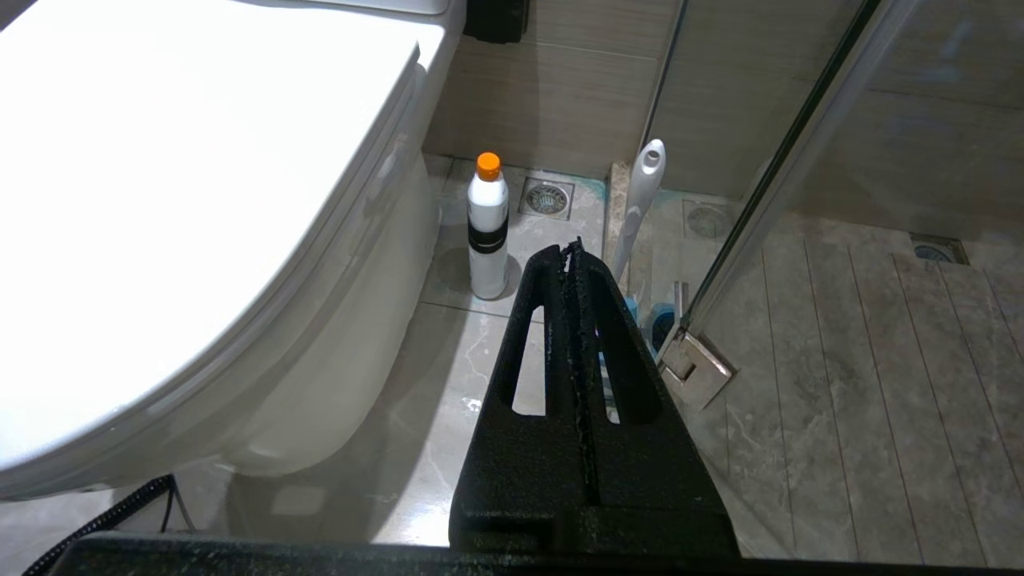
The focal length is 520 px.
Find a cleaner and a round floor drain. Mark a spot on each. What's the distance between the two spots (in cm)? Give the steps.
Cleaner: pixel (489, 189), depth ≈ 71.2 cm
Round floor drain: pixel (546, 197), depth ≈ 103.4 cm
Gap across the image ≈ 10.8 cm
Depth gap = 103.4 − 71.2 = 32.2 cm
Distance = √(gap across the image² + depth gap²) = √(10.8² + 32.2²) = 34.0 cm
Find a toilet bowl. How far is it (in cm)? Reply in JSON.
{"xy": [218, 210], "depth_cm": 39.4}
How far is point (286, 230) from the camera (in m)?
0.393
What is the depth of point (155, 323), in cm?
34.3
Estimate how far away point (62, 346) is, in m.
0.330
